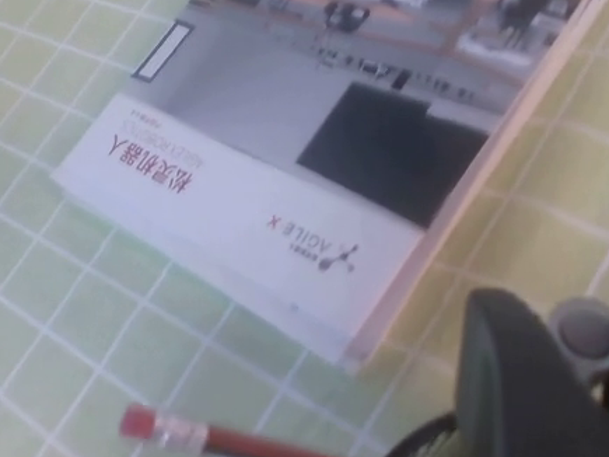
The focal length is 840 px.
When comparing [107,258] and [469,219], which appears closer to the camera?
[469,219]

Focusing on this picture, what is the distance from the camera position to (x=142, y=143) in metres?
0.446

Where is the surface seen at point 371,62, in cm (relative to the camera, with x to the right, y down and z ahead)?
(3.2, -8.0, 40.9)

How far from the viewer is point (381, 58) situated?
40.8 cm

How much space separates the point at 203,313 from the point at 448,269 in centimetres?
12.1

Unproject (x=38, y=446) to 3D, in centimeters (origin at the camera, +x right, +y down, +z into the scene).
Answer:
(-13.1, 10.7, 41.4)

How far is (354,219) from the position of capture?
1.213 ft

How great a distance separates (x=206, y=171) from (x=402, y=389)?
0.473 feet

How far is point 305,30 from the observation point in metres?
0.438

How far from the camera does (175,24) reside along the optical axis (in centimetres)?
48.1

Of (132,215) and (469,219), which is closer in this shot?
(469,219)

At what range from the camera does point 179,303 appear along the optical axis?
422 millimetres

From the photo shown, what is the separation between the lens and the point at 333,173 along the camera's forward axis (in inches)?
15.22

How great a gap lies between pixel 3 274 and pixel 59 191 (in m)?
0.058

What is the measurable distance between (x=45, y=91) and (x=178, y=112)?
0.150 metres

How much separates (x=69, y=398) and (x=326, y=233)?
16.0cm

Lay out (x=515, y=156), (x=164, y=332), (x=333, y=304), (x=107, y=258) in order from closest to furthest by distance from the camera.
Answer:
1. (x=333, y=304)
2. (x=515, y=156)
3. (x=164, y=332)
4. (x=107, y=258)

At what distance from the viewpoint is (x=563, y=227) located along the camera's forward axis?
36.2cm

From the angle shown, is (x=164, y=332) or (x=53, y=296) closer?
(x=164, y=332)

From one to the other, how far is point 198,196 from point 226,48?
93 millimetres

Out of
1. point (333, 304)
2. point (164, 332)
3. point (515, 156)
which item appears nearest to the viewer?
point (333, 304)

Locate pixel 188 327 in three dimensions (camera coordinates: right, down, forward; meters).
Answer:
(-0.057, 0.049, 0.413)

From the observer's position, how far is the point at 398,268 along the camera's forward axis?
35.1 centimetres
